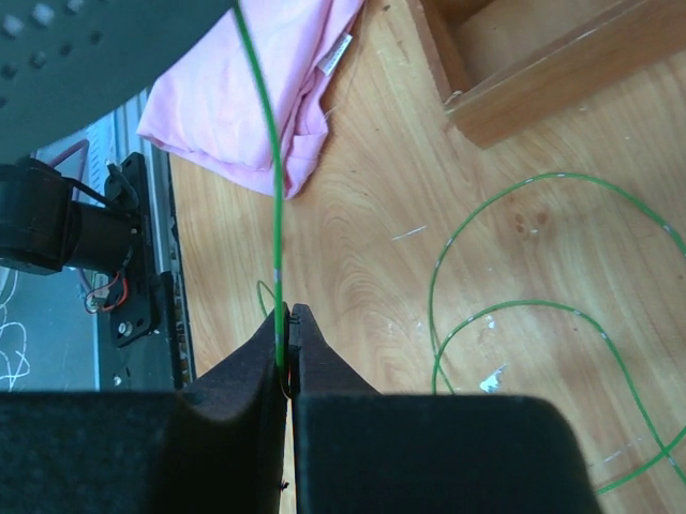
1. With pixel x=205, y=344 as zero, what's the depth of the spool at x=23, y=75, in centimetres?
-31.0
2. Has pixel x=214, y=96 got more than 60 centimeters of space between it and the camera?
no
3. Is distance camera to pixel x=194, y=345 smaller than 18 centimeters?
no
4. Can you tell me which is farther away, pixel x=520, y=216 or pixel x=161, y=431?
pixel x=520, y=216
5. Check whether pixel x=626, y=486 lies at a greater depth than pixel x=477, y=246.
no
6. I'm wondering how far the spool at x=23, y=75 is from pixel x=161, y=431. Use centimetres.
5.3
